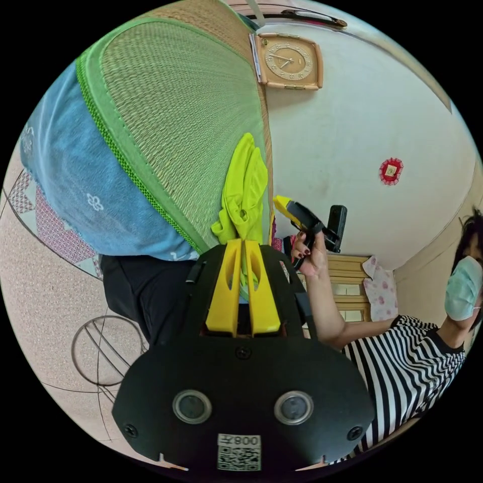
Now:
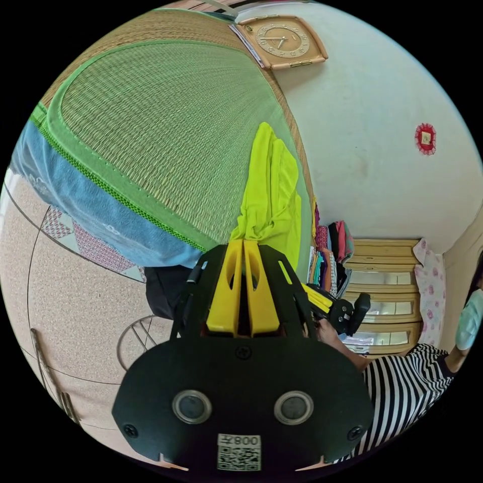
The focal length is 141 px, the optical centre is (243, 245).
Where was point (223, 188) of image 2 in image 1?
[209, 185]
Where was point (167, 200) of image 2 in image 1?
[166, 183]
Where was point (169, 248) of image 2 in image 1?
[152, 233]
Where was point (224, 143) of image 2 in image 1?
[216, 144]
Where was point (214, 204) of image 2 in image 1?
[200, 198]
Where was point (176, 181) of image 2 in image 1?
[176, 167]
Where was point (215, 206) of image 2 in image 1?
[201, 200]
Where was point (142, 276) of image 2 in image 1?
[96, 271]
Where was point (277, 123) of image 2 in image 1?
[256, 136]
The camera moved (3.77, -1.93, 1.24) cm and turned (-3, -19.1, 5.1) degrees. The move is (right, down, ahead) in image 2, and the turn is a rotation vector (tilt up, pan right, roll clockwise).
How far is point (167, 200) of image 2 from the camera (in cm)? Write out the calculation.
In image 1: (166, 183)
Lens distortion: too large to triangulate
Depth by eye ≈ 12.7 cm
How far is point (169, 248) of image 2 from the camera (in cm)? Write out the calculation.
In image 1: (152, 233)
Lens distortion: too large to triangulate
Depth by eye ≈ 16.7 cm
